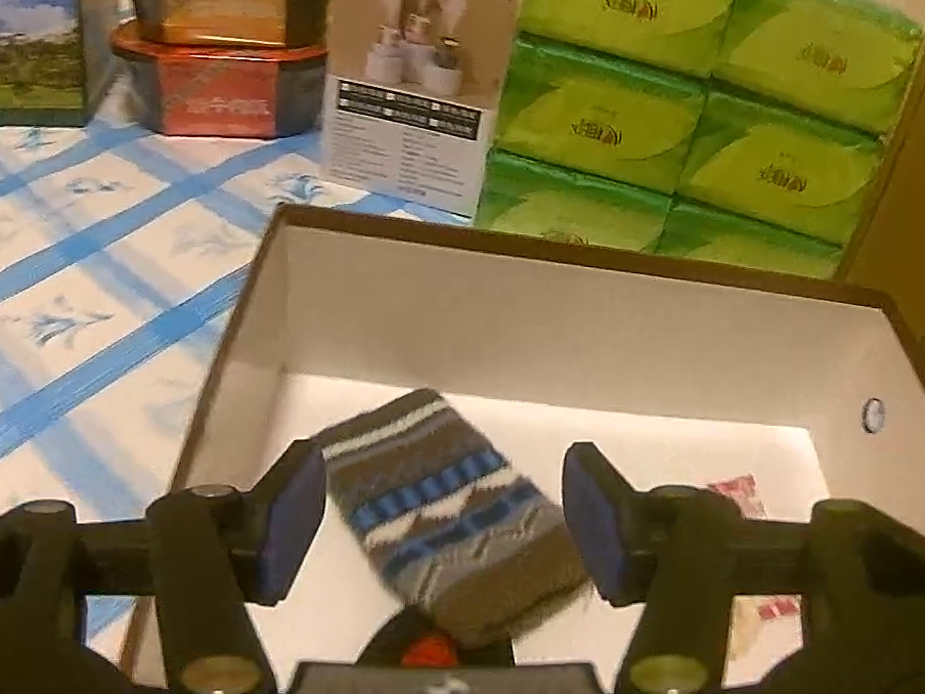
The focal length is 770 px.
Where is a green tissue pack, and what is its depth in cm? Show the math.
Location: (577, 111)
Endpoints: (504, 90), (690, 139)
Span in the image = √((690 − 504)² + (139 − 90)²) = 192 px
Real span ≈ 12.7 cm
Depth = focal length × real span / span in the image = 770 × 12.7 / 192 = 50.9 cm
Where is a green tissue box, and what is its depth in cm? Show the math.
Location: (531, 198)
Endpoints: (483, 187), (660, 234)
Span in the image = √((660 − 483)² + (234 − 187)²) = 183 px
Real span ≈ 12.9 cm
Depth = focal length × real span / span in the image = 770 × 12.9 / 183 = 54.3 cm
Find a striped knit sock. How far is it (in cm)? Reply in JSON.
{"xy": [452, 526], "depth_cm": 34.3}
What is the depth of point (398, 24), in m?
0.519
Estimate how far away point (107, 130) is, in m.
0.627
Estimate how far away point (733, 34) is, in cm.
44.1
